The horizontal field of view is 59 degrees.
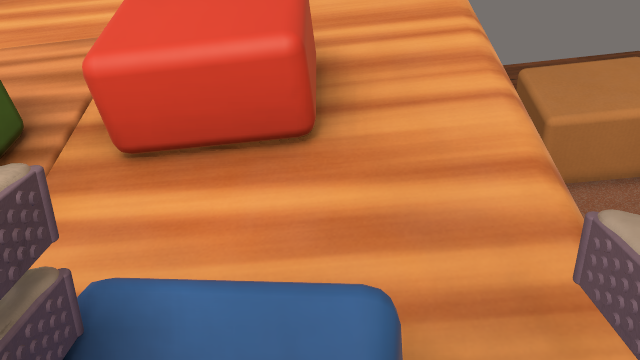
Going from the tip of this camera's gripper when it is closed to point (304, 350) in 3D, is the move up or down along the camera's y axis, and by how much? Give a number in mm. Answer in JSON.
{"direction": "down", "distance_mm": 23}

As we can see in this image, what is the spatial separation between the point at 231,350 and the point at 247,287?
1.9 cm

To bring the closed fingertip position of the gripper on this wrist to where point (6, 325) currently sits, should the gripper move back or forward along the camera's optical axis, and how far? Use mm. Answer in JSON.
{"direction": "back", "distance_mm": 20}

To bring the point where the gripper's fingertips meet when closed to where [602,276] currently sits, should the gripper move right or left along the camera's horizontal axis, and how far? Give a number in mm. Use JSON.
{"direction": "right", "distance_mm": 61}

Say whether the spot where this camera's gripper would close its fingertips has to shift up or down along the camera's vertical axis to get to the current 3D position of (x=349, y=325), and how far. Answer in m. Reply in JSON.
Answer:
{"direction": "down", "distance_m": 0.018}

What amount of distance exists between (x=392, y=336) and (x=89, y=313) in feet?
0.252

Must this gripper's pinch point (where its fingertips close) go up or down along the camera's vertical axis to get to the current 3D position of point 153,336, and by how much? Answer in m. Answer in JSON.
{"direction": "down", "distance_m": 0.022}

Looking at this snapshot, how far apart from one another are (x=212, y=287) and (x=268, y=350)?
0.026 meters

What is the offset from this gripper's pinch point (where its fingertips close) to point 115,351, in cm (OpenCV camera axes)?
(-4.9, 2.5, 0.1)

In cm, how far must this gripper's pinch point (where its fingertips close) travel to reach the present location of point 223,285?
3.1

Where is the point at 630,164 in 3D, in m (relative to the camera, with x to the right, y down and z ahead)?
(0.754, -0.038, 1.361)

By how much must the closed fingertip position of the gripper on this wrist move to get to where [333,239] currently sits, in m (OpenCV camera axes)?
(0.006, 0.009, 0.105)

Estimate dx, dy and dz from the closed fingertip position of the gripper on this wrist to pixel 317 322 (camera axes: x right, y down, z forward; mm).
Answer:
(-1, 18, 1)

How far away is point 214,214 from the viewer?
0.258 metres

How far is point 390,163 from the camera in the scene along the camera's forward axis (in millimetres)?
271

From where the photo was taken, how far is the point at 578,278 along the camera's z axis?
0.431 feet

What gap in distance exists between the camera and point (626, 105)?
129.1cm

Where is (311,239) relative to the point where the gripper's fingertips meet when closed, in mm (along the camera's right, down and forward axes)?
(-4, 9, 106)

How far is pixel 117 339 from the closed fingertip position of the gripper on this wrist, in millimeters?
54

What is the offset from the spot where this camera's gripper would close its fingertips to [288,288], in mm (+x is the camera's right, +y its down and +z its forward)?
(-8, 12, 11)
